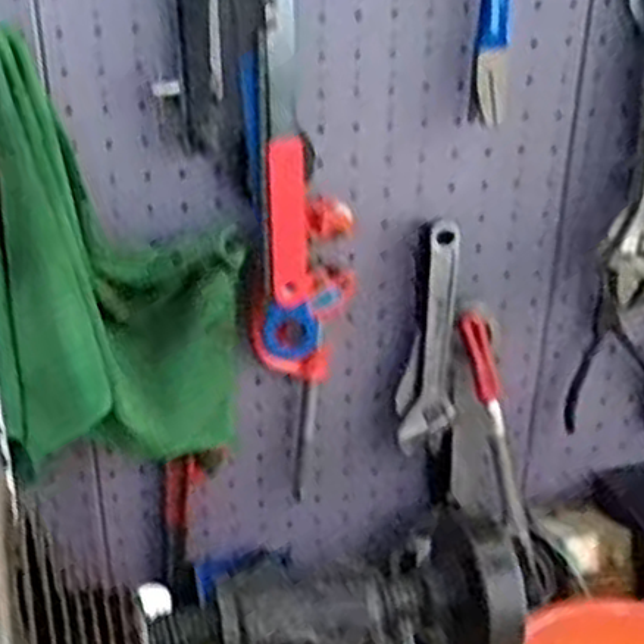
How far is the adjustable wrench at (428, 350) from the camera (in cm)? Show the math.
Edges: (430, 221), (423, 442)
True size across the view ≈ 20.6 cm
Size in the image = √((430 - 423)² + (442 - 221)²) = 221 px
Focal length ≈ 1030 px
Distance from the camera = focal length · true size / size in the image = 1030 · 20.6 / 221 = 96.0 cm
